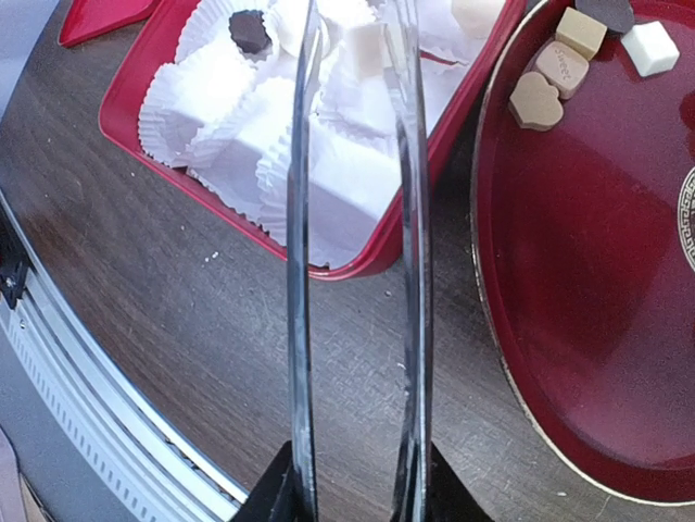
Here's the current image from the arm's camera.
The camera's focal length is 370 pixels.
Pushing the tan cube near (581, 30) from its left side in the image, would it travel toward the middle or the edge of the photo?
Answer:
The edge
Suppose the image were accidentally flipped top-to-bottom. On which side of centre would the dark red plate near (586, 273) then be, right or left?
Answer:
Right
